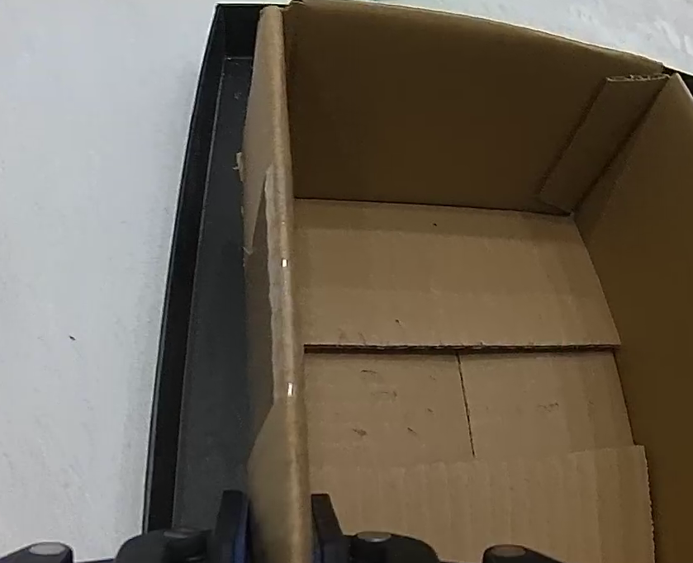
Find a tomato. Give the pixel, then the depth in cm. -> not visible
